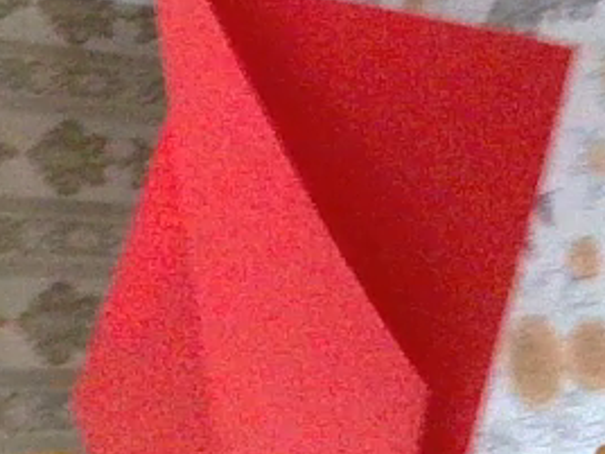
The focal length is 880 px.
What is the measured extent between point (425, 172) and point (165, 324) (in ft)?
0.22

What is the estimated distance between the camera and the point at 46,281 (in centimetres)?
74.5

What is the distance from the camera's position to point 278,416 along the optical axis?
15.9cm

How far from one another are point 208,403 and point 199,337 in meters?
0.01

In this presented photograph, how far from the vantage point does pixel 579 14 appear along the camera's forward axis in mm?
378

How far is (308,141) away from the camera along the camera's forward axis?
0.508 feet

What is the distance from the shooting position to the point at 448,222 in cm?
14.9

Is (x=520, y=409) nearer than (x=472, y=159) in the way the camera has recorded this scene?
No

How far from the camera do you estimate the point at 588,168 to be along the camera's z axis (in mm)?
368

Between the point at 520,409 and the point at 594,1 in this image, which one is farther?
the point at 520,409

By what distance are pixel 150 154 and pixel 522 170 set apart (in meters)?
0.67

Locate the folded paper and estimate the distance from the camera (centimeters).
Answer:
(301, 339), 15.3 centimeters

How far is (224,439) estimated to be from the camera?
0.17 meters

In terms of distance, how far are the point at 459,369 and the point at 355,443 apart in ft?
0.07

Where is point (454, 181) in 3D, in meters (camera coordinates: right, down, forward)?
(0.026, -0.008, 0.151)

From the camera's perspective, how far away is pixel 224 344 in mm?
166

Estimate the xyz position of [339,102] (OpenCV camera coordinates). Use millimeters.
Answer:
(7, -22, 156)

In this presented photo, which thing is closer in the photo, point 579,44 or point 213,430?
point 213,430
